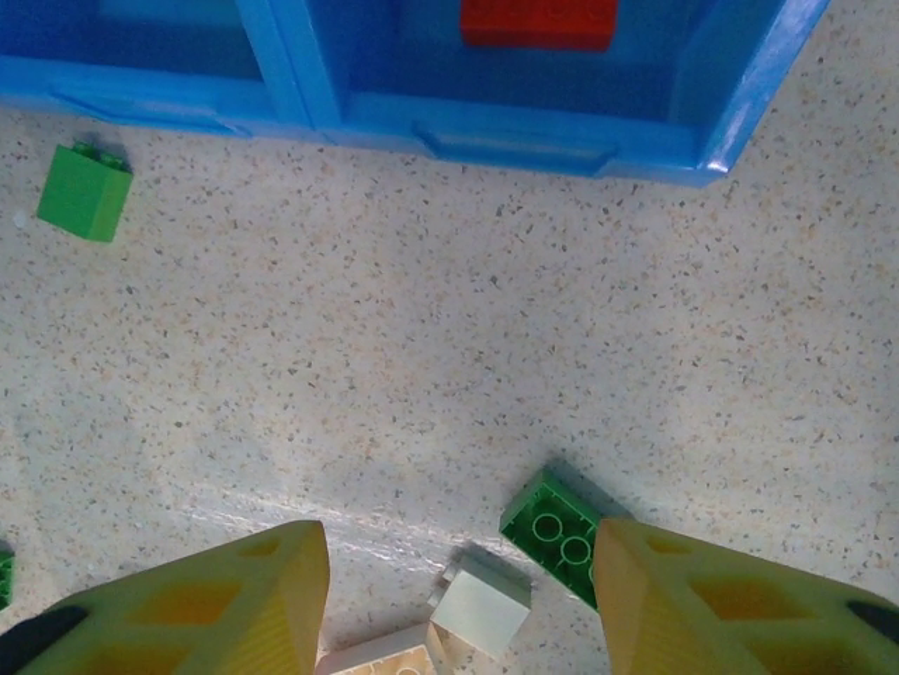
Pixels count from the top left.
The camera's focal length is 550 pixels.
Dragging a cursor across the photo from the right edge to the left edge, which would it pass first, the green lego located at (89, 182) or the white lego located at (482, 608)?
a) the white lego b) the green lego
Answer:
a)
If the white lego located at (482, 608) and the green lego located at (89, 182) traded places, would the white lego located at (482, 608) end up to the left or right of the green lego located at (89, 182)?
a) right b) left
Answer:
b)
